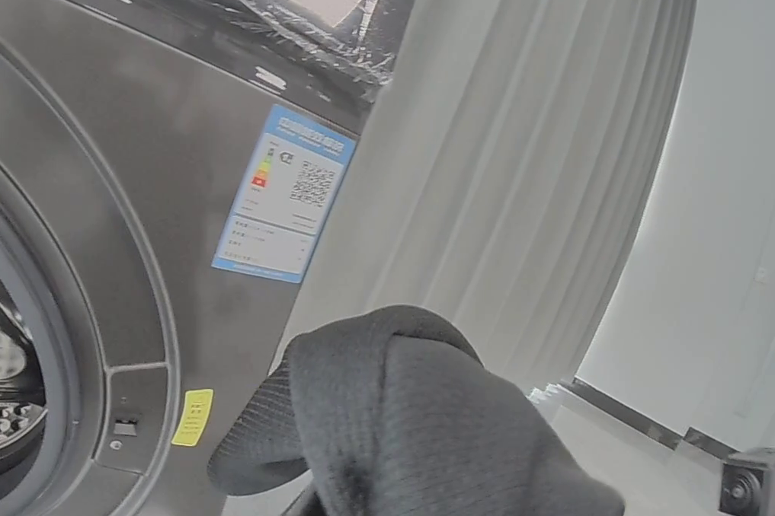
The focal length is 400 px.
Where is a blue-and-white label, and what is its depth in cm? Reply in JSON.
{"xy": [300, 162], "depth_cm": 25.3}
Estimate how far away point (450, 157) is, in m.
0.96
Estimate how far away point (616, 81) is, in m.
1.41
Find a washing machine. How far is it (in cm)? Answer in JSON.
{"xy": [36, 267], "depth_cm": 17.4}
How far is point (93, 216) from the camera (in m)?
0.19
